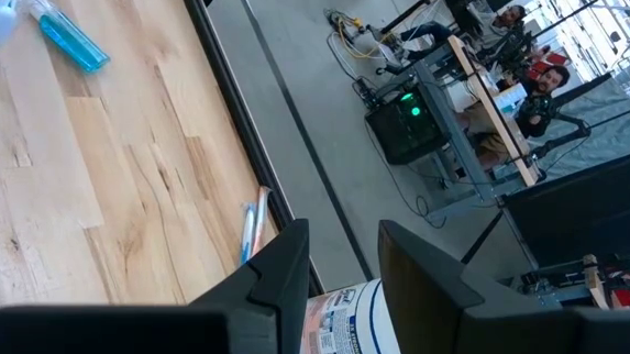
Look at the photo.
[request] Is the spot at 284,67 in front of the spot at 483,184, as seen from the camera?
[reply] Yes.
[request] From this vantage point, how far off is the spot at 420,121? Tell me briefly.
[reply] Depth: 9.5 ft.
[request] Estimate the distance from the camera to the spot at 383,190. Tell me briefly.
[reply] Roughly 9.2 ft from the viewpoint.
[request] Compute the depth of the spot at 460,189 in camera coordinates. Answer in a sentence.
[reply] The depth is 11.2 ft.
[request] How far off is the spot at 608,59 from whoever took this picture? Answer in a sentence.
[reply] I'd say 10.9 ft.
[request] I want to know how far the spot at 455,13 is from the camera. Tell me briefly.
[reply] About 10.7 ft from the camera.
[request] Could you tell me how far apart the spot at 483,184 and the spot at 284,67 really are? Tell me briefly.
[reply] Estimated: 6.0 ft.
[request] How far are the spot at 455,13 and the spot at 383,190 from each other? Tell me briefly.
[reply] Straight line: 6.0 ft.
